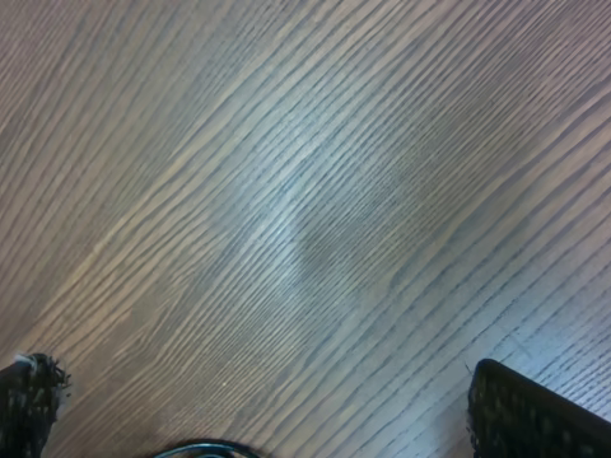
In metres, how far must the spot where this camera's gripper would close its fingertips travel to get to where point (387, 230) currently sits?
0.189

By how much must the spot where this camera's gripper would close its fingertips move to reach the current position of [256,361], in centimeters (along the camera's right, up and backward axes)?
(-2.7, -6.0, -19.7)

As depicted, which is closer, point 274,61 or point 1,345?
point 274,61

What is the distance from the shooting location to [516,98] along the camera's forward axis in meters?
0.253

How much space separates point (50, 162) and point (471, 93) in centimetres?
30.0

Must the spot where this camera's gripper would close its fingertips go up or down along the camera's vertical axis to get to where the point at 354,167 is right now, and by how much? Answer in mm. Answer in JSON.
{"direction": "up", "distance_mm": 74}

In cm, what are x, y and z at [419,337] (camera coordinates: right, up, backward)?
(7.3, -7.0, -27.5)

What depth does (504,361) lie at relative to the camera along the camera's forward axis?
10.58 inches

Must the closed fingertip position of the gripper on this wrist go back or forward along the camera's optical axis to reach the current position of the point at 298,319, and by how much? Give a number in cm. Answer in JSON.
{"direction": "forward", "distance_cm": 19.0}

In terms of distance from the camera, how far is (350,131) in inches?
10.54

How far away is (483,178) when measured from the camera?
0.260 m

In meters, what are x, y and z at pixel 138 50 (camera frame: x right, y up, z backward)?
(-0.118, 0.127, -0.282)

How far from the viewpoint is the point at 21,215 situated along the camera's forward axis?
0.308m

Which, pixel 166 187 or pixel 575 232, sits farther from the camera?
pixel 166 187

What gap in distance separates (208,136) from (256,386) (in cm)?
18.0

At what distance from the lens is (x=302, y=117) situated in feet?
0.889

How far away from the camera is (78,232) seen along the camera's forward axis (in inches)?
11.89

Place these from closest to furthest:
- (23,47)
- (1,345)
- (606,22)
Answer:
(606,22) < (23,47) < (1,345)

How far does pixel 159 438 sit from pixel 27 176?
22.8 centimetres

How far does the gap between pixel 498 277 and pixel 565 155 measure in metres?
0.081

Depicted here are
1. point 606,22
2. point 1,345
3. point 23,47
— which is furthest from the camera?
point 1,345

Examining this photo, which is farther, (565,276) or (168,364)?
(168,364)

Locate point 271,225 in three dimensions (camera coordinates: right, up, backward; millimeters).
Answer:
(-23, 2, -281)

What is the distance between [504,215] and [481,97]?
73 millimetres

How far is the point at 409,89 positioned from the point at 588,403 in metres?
0.221

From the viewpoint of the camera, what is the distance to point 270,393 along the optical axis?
11.53 inches

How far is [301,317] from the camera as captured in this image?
284 millimetres
